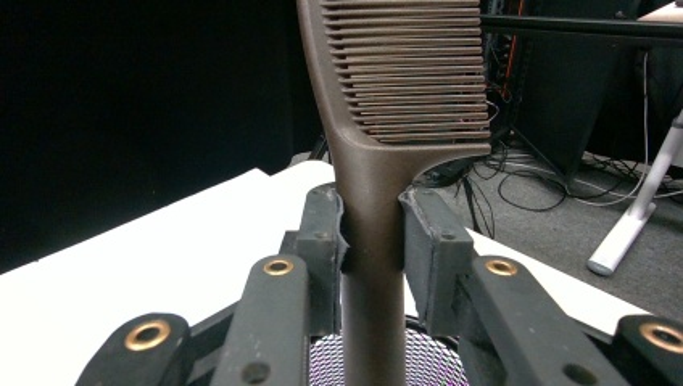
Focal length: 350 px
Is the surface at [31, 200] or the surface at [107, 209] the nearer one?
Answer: surface at [31, 200]
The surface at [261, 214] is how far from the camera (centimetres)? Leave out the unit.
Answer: 38.0
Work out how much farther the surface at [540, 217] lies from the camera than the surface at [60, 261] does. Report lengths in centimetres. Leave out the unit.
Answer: 104.9
